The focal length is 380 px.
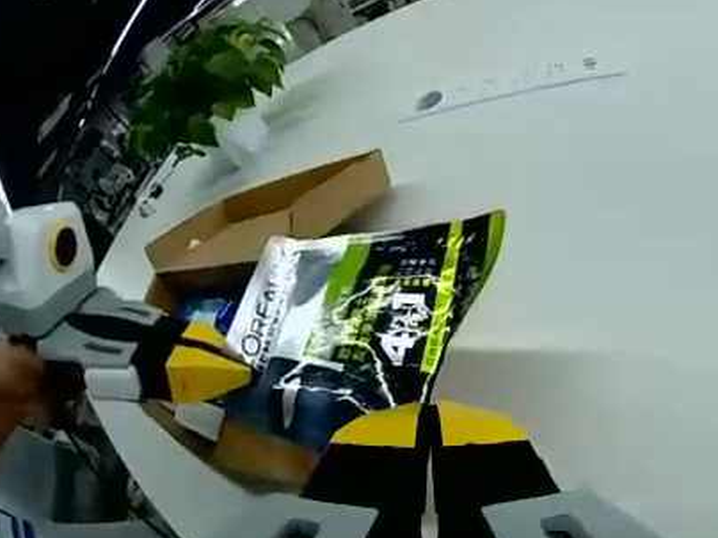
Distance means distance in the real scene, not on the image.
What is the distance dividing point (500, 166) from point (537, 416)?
0.222 m

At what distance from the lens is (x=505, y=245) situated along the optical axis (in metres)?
0.266

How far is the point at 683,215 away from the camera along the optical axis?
18.2 centimetres

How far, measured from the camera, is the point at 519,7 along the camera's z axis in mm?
474

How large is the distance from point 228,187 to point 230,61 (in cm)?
25.5

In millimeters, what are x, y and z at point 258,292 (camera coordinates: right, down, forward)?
(-61, 14, 222)

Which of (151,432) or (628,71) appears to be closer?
(628,71)

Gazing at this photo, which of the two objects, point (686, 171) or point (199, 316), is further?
point (199, 316)

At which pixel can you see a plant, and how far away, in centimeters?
(205, 79), 58.7 centimeters

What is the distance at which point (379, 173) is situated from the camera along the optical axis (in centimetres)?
34.9

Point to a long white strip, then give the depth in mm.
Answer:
(516, 84), 363 mm

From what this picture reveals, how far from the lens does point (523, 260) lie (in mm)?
250

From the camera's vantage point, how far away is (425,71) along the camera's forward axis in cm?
50.7

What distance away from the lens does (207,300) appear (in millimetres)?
419

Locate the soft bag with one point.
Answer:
(365,309)

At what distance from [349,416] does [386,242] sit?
91 mm

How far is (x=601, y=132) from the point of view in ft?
0.851

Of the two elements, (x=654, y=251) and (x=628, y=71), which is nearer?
(x=654, y=251)

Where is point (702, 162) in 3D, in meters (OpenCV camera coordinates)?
(0.255, -0.078, 0.184)

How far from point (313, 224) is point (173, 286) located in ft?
0.947
